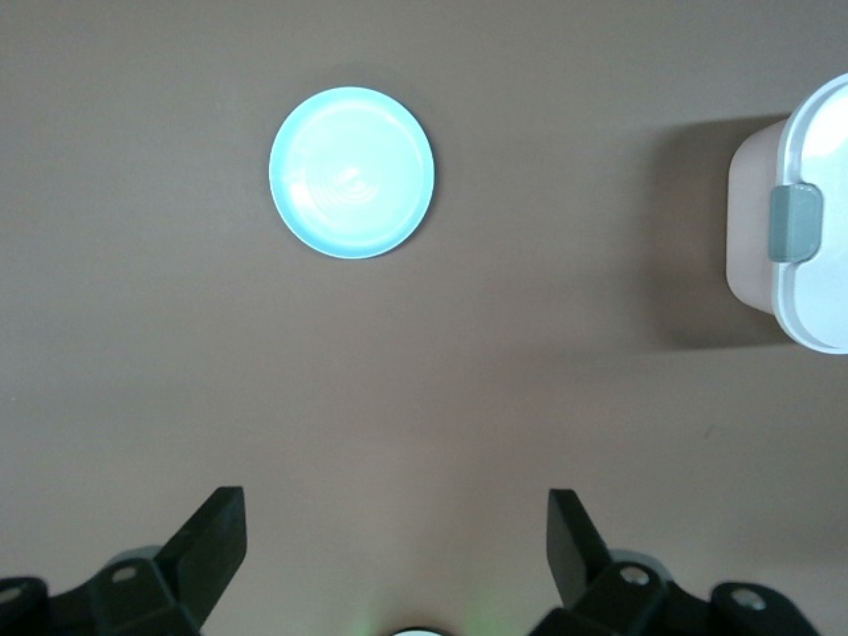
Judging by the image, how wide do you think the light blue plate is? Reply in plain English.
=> Something like 18.7 cm.
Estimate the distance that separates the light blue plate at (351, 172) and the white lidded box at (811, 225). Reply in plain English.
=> My estimate is 44.7 cm.
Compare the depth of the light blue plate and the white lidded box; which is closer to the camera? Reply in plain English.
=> The white lidded box is closer to the camera.
